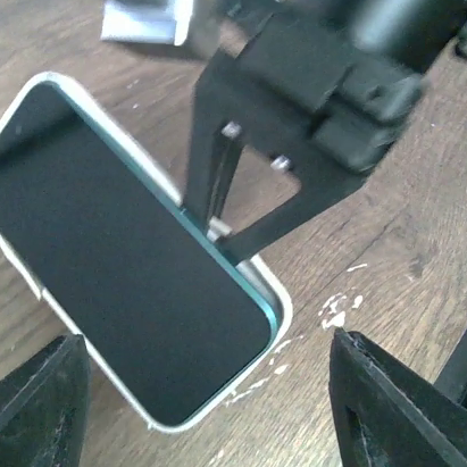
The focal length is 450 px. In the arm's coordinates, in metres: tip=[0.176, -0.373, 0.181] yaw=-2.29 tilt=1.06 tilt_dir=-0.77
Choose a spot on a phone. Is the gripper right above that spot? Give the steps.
Phone: pixel (84, 214)
Going straight down, the gripper lands at: (192, 429)
Offset right in the picture ~ -0.046 m
Offset up in the picture ~ 0.075 m
Picture right, in the arm's axes = (cos(yaw), sin(yaw)) = (cos(-2.29), sin(-2.29)) = (-0.659, -0.752)
Picture up, in the arm's axes = (-sin(yaw), cos(yaw)) = (0.752, -0.659)
Move = offset right * picture right + offset up * picture up = -0.046 * (-0.659, -0.752) + 0.075 * (0.752, -0.659) = (0.087, -0.015) m
Target = tip + move = (0.176, -0.373) + (0.087, -0.015) = (0.263, -0.388) m
Length of the move = sqrt(0.087**2 + (-0.015)**2) = 0.088 m
Lined up (within 0.02 m)? 0.088 >= 0.02, so no
